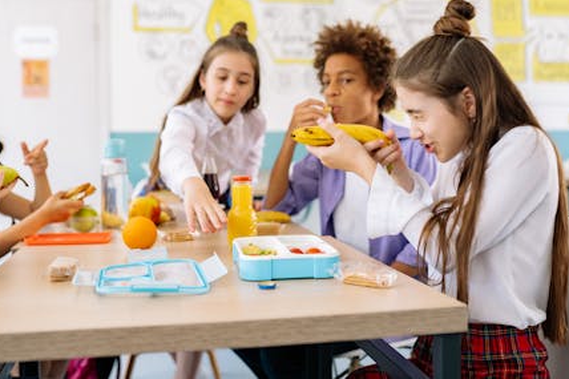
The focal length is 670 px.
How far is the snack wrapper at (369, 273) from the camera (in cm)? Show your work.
Endpoints: (337, 271), (397, 278)
True size: about 9.4 cm
Size in the image = sqrt((397 - 337)^2 + (278 - 271)^2) = 60 px
Distance from the camera = focal length * true size / size in the image = 670 * 9.4 / 60 = 105.0 cm
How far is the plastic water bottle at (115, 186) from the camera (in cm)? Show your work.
Endpoints: (119, 138), (121, 223)
True size: about 22.6 cm
Size in the image = sqrt((121 - 119)^2 + (223 - 138)^2) = 85 px
Distance from the camera = focal length * true size / size in the image = 670 * 22.6 / 85 = 178.1 cm
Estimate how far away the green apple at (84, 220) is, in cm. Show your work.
Endpoints: (69, 221), (99, 221)
True size: about 7.3 cm
Size in the image = 99 - 69 = 30 px
Distance from the camera = focal length * true size / size in the image = 670 * 7.3 / 30 = 163.0 cm
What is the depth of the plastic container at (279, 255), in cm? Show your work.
Endpoints: (232, 259), (340, 254)
True size: about 17.1 cm
Size in the image = sqrt((340 - 232)^2 + (259 - 254)^2) = 108 px
Distance from the camera = focal length * true size / size in the image = 670 * 17.1 / 108 = 106.1 cm
